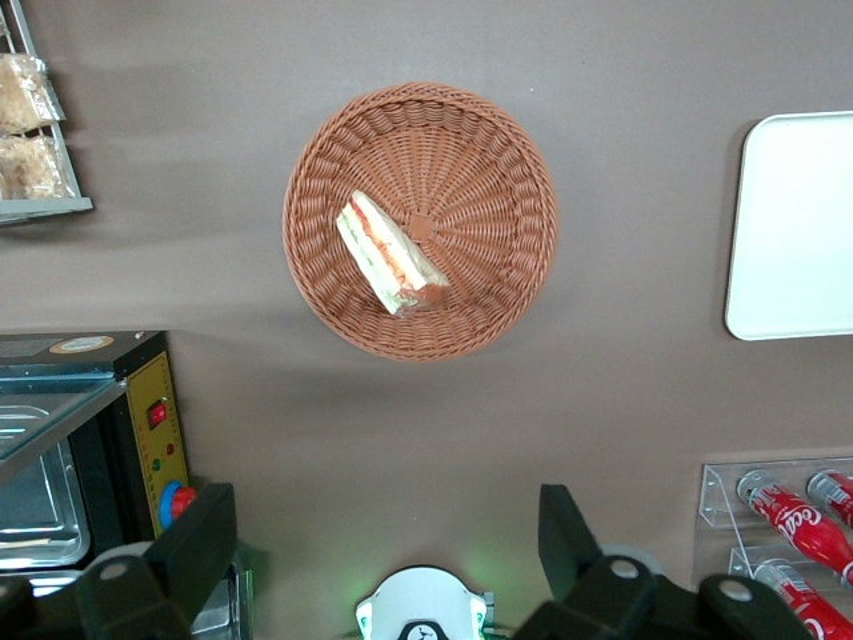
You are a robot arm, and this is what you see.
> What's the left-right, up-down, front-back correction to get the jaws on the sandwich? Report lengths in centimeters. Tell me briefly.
About 2.6cm left, 6.4cm up and 36.6cm forward.
